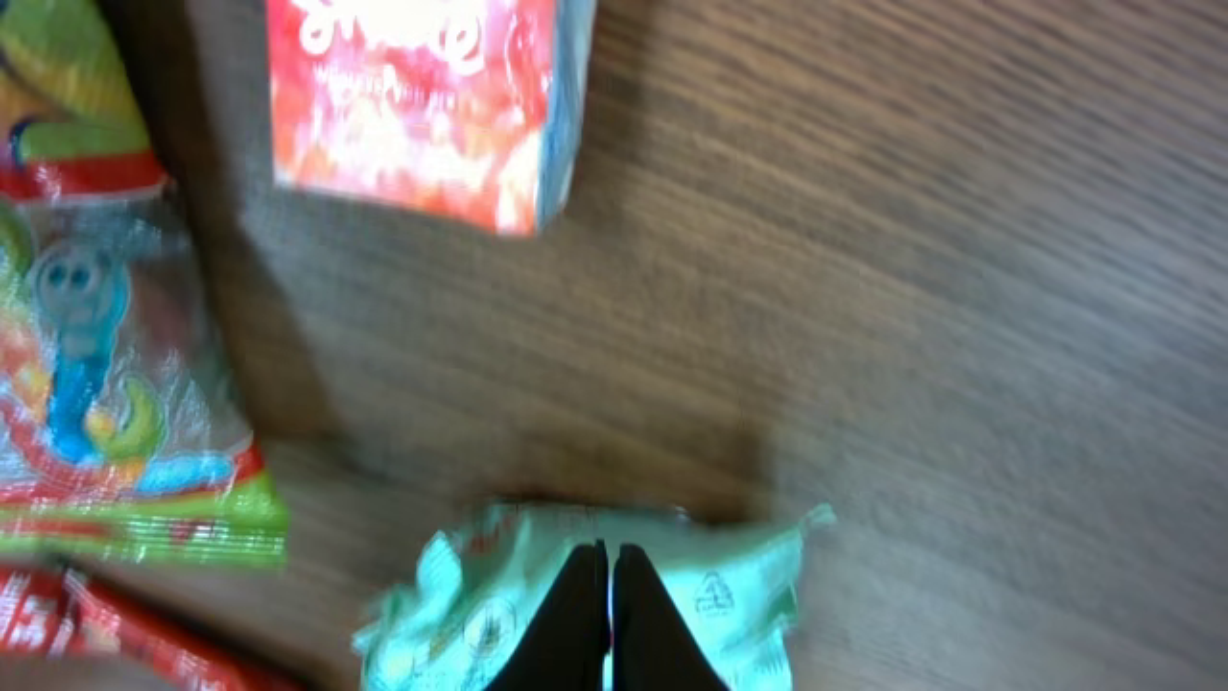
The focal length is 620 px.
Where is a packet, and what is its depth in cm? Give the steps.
Location: (428, 87)
Edge pixels: (273, 118), (582, 118)
Size in the image = 582 - 273 = 309 px
True size ~ 5.4 cm
Distance from the camera = focal length * true size / size in the image = 620 * 5.4 / 309 = 10.8 cm
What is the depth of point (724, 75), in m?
0.125
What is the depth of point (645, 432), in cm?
16.3
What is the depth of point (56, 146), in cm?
11.9
